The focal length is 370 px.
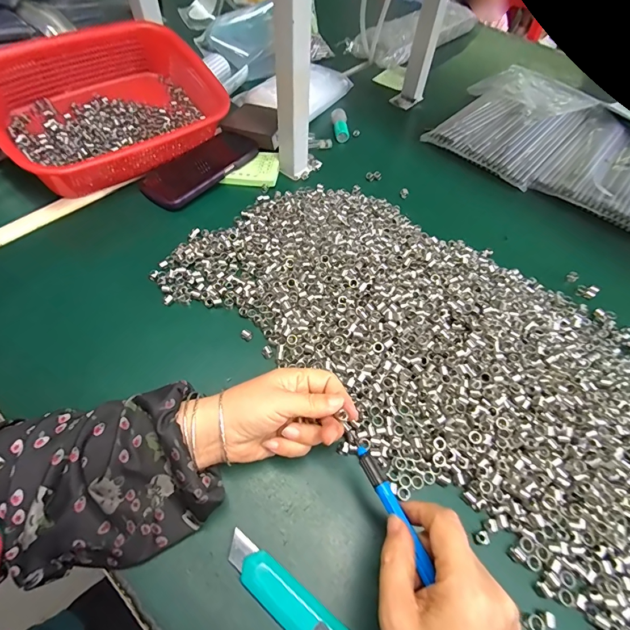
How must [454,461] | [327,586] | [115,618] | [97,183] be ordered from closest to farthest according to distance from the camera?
[327,586], [454,461], [115,618], [97,183]

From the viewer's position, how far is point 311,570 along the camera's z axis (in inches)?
10.81

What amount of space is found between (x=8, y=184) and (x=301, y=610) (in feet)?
2.25

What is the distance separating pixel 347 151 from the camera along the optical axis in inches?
23.57

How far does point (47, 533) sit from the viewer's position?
0.764ft

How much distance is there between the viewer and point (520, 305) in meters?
0.40

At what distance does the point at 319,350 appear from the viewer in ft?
1.20

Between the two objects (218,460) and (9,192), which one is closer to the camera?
(218,460)

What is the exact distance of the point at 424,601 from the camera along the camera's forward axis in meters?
0.20

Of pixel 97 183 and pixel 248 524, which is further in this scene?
pixel 97 183

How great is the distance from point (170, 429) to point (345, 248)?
0.27 meters

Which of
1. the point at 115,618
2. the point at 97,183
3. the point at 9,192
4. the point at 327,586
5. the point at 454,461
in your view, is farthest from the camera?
the point at 9,192

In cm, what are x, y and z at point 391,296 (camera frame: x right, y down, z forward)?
(8.0, -1.9, 38.4)

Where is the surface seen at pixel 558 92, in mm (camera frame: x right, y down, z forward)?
(451, -413, 687)

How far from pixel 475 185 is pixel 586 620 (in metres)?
0.52

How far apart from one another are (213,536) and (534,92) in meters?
0.85

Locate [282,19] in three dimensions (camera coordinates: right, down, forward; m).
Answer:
(-0.035, -0.315, 0.395)

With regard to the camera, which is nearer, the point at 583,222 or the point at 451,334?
the point at 451,334

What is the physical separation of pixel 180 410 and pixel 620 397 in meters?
0.39

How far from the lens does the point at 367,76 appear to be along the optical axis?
761mm

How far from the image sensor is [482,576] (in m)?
0.20

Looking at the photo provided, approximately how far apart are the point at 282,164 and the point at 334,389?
374 mm

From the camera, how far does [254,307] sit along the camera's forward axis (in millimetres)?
401
